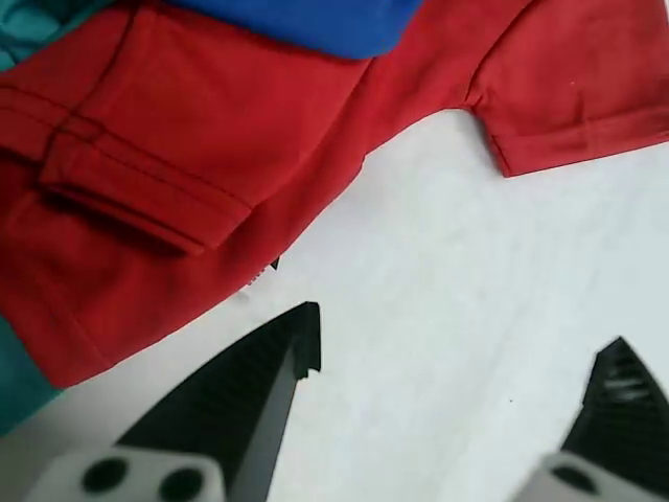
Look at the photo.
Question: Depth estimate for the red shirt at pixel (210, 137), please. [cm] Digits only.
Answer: 16.4

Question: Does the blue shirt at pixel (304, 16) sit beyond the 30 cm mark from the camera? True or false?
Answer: False

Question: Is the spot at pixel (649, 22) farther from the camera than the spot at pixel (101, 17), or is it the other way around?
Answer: spot at pixel (649, 22)

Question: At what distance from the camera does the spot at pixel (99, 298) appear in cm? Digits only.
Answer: 15.9

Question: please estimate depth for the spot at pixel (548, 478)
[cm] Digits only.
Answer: 7.1

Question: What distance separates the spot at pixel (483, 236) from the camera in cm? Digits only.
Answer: 20.6

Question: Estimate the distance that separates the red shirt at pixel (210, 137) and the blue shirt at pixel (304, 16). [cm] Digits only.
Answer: 5.4

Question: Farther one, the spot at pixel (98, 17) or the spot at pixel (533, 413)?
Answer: spot at pixel (533, 413)

